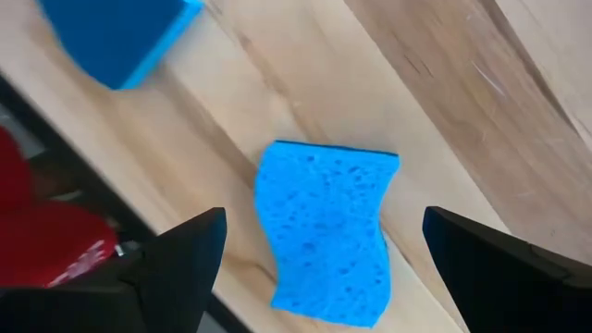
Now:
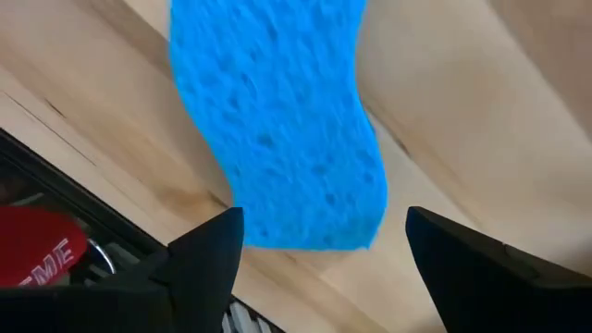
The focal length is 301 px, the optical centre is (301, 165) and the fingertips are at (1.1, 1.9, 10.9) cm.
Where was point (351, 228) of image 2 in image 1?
[361, 311]
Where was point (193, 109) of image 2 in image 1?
[263, 217]
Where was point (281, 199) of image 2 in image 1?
[312, 282]
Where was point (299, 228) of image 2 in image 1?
[322, 304]
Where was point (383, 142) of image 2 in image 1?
[392, 253]
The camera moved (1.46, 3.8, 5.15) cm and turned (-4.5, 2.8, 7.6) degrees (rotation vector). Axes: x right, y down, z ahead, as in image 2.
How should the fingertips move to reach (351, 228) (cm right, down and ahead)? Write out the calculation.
Same point in image 1: (361, 311)
Lens distortion: small
Without the rotation = (361, 311) rotated by (4.5, -2.8, -7.6) degrees = (361, 274)
Parallax in y = 274 - 228 = 46 px
Pixels from centre = 274 - 165 = 109 px
Depth = (focal length × move down - pixels from centre × move ahead) / parallax = (301 × 3.8 - 109 × 5.15) / 46 = (1143.8 - 561.35) / 46 = 582.45 / 46 = 12.7 cm
Right of the camera = (x - centre x) × depth / focal length = (351 - 301) × 12.7 / 301 = 2.1 cm
Down from the camera = (y - centre y) × depth / focal length = (228 - 165) × 12.7 / 301 = 2.7 cm
From the fingertips = (right, down, depth) - fingertips = (2.1, 2.7, 12.7) - (1.1, 1.9, 10.9) = (1.0, 0.8, 1.8) cm
Would the fingertips close on that exact spot? maybe
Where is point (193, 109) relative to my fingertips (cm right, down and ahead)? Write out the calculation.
Same point in image 1: (263, 217)
Lens distortion: small
Without the rotation = (263, 217) rotated by (4.5, -2.8, -7.6) degrees = (254, 199)
Parallax in y = 199 - 109 = 90 px
Pixels from centre = 199 - 165 = 34 px
Depth = (focal length × move down - pixels from centre × move ahead) / parallax = (301 × 3.8 - 34 × 5.15) / 90 = (1143.8 - 175.1) / 90 = 968.7 / 90 = 10.8 cm
Right of the camera = (x - centre x) × depth / focal length = (193 - 301) × 10.8 / 301 = -3.9 cm
Down from the camera = (y - centre y) × depth / focal length = (109 - 165) × 10.8 / 301 = -2.0 cm
From the fingertips = (right, down, depth) - fingertips = (-3.9, -2.0, 10.8) - (1.1, 1.9, 10.9) = (-5.0, -3.9, -0.1) cm
Would the fingertips close on that exact spot? no
